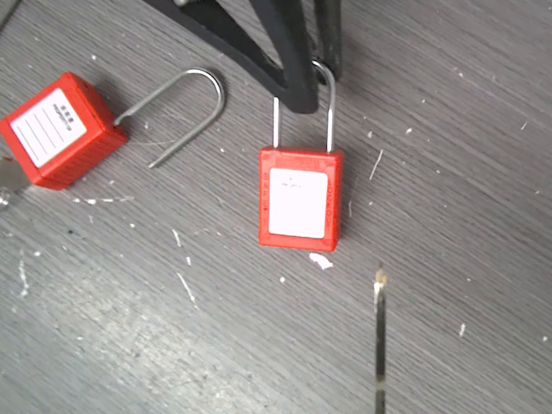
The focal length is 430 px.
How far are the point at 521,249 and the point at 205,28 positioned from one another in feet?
0.586

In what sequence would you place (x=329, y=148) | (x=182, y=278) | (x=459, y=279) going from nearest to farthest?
(x=459, y=279), (x=329, y=148), (x=182, y=278)

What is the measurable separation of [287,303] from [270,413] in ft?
0.172

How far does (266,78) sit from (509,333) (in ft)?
0.550

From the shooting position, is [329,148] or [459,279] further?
[329,148]

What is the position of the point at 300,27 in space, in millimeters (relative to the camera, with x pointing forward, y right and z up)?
(164, 11, 64)

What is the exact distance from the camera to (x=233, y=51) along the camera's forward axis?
0.190 meters

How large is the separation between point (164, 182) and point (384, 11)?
15.2cm

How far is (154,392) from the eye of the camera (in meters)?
0.246

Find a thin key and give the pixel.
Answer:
[380,346]

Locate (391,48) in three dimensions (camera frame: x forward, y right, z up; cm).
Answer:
(23.0, 6.5, 8.3)

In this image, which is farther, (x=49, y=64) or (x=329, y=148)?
(x=49, y=64)

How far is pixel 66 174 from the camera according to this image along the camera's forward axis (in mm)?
259

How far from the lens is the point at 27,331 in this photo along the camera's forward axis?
269 mm

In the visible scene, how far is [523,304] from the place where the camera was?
197 millimetres

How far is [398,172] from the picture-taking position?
22.2 cm

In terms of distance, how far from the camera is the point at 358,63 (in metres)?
0.234

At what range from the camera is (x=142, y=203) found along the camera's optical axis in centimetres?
25.9
